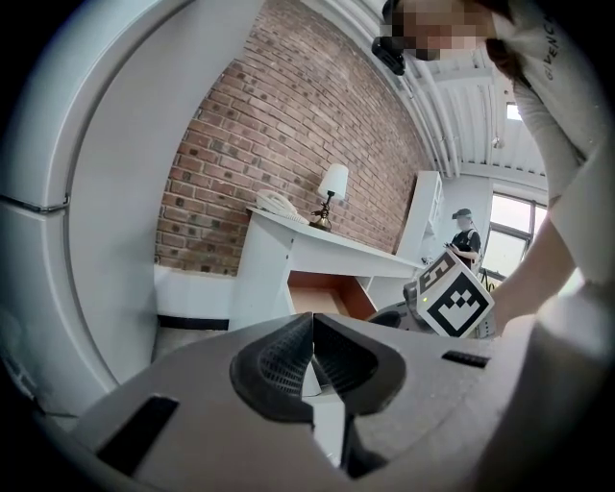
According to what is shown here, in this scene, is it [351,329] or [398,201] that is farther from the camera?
[398,201]

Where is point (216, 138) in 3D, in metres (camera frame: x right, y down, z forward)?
(-0.412, -0.472, 0.500)

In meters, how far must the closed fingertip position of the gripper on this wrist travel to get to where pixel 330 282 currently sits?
0.406

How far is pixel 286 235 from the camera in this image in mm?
281

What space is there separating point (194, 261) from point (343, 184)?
2.846 ft

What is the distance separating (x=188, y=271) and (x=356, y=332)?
0.814 meters

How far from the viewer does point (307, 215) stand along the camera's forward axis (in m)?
0.875

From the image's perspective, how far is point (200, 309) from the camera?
0.625 m

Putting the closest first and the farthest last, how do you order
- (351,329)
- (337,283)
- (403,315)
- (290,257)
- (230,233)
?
(351,329)
(403,315)
(290,257)
(337,283)
(230,233)

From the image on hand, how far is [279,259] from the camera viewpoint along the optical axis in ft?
0.950

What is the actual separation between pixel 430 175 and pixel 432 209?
16.44 inches

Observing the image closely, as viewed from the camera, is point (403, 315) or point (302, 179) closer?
point (403, 315)

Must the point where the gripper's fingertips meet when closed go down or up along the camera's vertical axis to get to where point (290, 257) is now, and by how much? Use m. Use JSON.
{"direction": "up", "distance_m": 0.030}

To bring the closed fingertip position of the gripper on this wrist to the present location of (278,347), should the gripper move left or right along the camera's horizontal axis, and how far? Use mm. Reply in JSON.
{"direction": "left", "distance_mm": 23}

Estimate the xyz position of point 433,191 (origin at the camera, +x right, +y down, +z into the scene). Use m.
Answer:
(1.446, -0.607, 1.316)

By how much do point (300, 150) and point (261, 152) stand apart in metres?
0.219

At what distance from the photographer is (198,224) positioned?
0.572 m

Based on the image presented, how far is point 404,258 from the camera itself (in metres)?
1.511

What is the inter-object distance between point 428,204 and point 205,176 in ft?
6.627

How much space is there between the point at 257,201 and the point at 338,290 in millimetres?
493

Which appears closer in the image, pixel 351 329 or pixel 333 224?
pixel 351 329

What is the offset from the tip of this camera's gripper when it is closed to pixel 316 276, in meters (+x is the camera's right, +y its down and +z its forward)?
(0.017, 0.050, 0.348)

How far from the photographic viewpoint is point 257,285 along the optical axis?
0.388 metres

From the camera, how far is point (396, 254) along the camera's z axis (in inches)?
62.84

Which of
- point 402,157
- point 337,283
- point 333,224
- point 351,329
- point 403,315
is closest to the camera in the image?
point 351,329

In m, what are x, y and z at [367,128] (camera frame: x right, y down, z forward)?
(0.467, -0.922, 0.925)

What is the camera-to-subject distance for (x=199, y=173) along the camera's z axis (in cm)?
51.2
